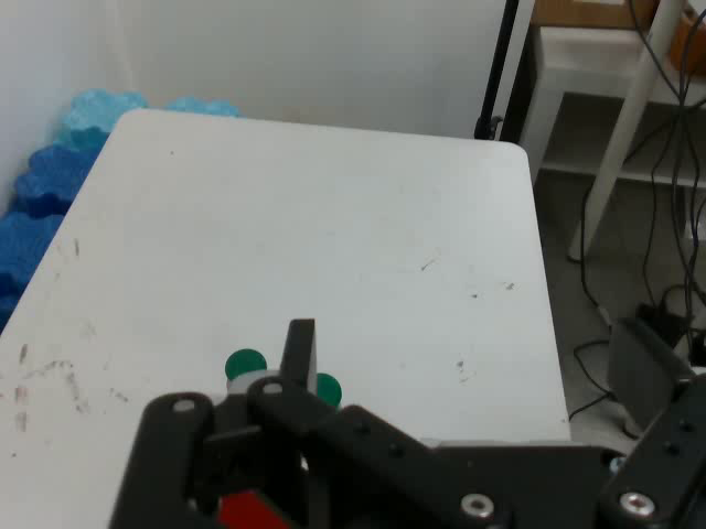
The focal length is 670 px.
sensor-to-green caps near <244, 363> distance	58.4 centimeters.
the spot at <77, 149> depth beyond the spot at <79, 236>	25.2 centimeters.
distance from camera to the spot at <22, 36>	97.7 centimeters.
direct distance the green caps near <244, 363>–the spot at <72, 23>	81.7 centimeters.
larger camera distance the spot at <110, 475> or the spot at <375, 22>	The spot at <375, 22>.
